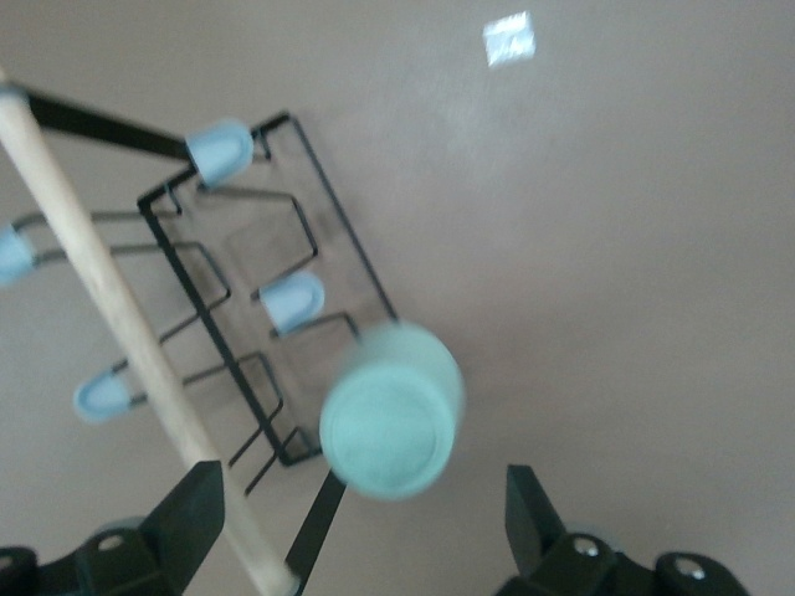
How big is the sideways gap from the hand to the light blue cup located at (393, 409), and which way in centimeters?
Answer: right by 0.8
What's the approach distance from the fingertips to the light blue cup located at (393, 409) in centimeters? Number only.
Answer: 5.7
